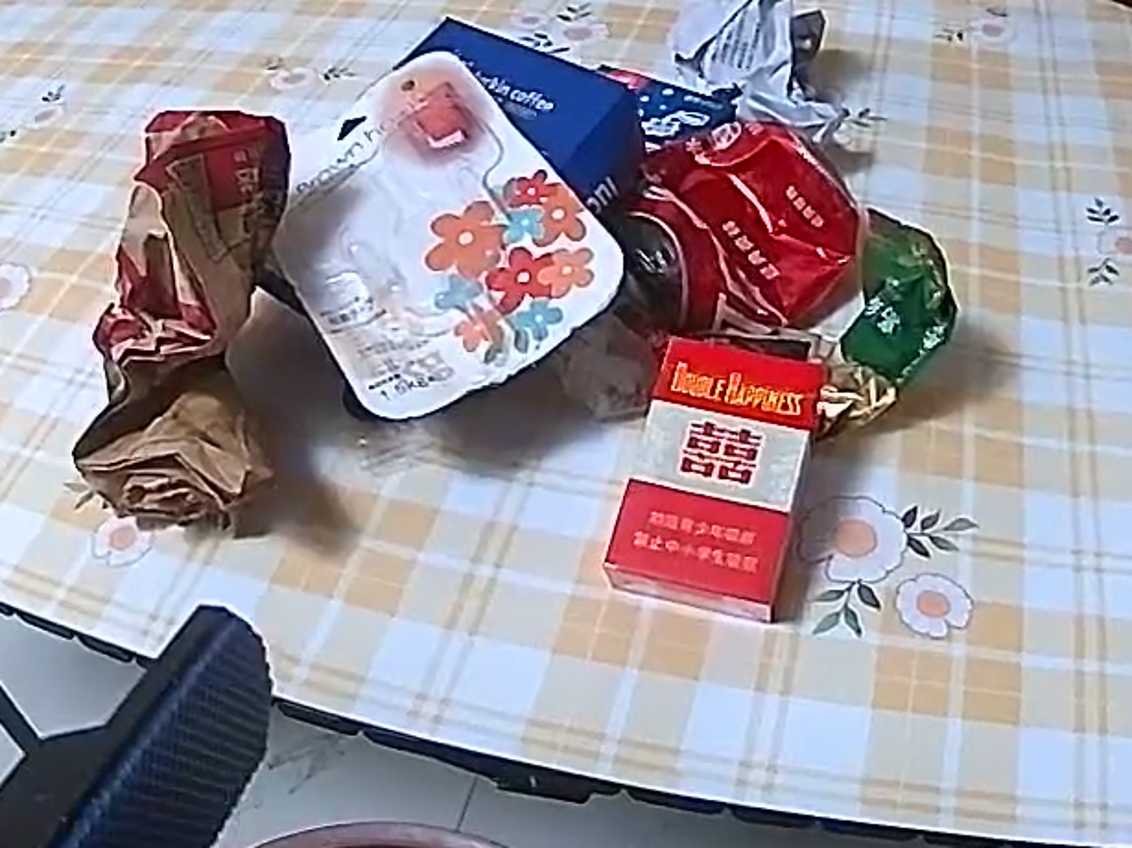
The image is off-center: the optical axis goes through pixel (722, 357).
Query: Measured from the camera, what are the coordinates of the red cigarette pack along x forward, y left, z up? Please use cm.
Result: (37.4, 0.4, -6.1)
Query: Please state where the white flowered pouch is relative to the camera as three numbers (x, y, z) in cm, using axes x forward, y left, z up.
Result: (42.1, 10.5, 2.1)
